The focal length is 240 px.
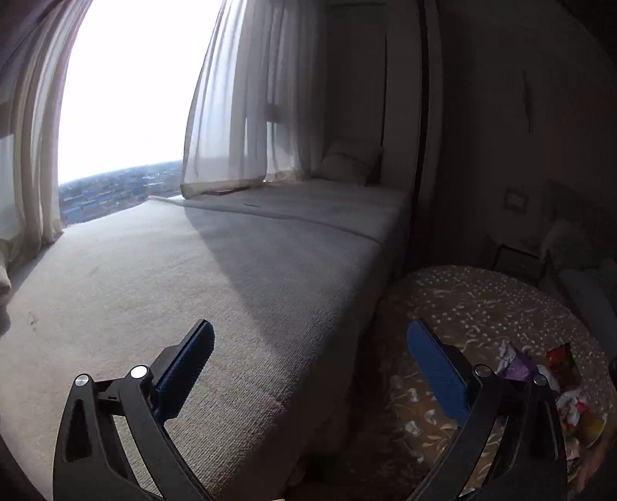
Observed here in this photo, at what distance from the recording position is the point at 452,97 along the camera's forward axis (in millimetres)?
1291

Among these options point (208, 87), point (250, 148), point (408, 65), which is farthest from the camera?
point (408, 65)

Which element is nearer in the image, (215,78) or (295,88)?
(215,78)

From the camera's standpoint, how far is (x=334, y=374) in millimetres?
253

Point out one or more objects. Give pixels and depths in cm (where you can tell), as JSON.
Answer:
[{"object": "grey cushioned window seat", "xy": [193, 277]}, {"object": "bright window", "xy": [124, 85]}, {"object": "beige pillow", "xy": [350, 157], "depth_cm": 135.2}, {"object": "round floral-patterned table", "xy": [463, 305], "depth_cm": 45.5}, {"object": "dark wall", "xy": [520, 116]}]

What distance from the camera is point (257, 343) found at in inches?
8.68

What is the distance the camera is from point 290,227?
53.8cm

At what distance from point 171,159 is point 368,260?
3.097ft

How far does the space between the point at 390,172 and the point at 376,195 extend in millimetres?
533

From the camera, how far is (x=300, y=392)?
0.185 metres

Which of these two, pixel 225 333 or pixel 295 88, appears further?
pixel 295 88

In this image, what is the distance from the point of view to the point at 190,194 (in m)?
0.775

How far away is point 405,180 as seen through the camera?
140.9cm

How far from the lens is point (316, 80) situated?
126.5cm

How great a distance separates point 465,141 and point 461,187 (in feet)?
1.245

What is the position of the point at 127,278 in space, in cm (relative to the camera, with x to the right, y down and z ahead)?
(-29.0, 3.5, 29.5)

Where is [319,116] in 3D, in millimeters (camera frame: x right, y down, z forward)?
(64, -901, 1338)

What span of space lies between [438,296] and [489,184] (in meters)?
1.614
